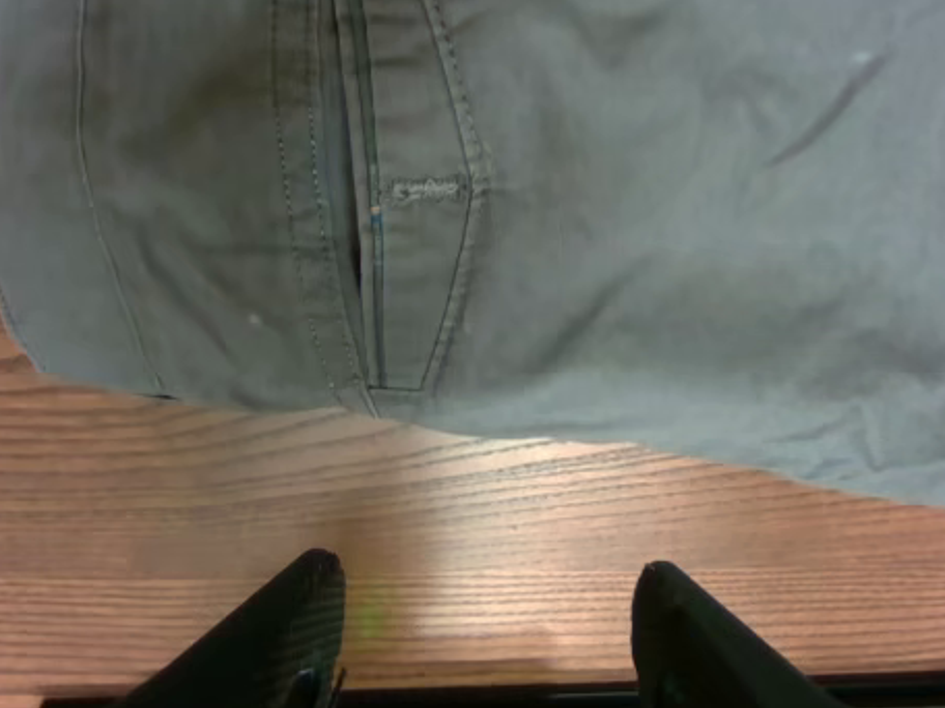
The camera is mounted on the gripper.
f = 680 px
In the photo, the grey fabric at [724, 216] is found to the right of the gripper.
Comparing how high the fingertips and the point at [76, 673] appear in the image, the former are higher.
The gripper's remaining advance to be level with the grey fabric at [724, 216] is 0.141 m.
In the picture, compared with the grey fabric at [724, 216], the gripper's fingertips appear lower.
